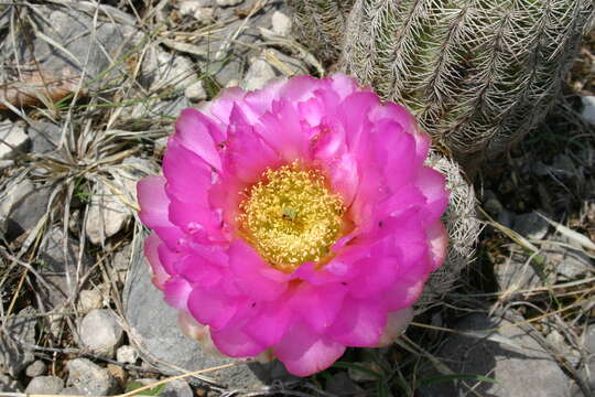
Tell me whether the flower center at x=291, y=216 is closer to the camera than the small white rock at x=105, y=215.
=> Yes
Which one is less deep in the scene, the flower petal at x=306, y=351 or point x=551, y=226?
=> The flower petal at x=306, y=351
distance camera point x=327, y=51
Give it in millimeters.
=> ~309 mm
In three-dimensional space, how far apart are the flower petal at x=306, y=351 and the small white rock at x=105, y=215 (millimeters)?
=> ~110 mm
Report the depth value at point x=219, y=235. Give it in millimeters.
=> ~222 mm
If I'm looking through this camera, how far away is point x=234, y=188 (millimeters)?
=> ~232 mm
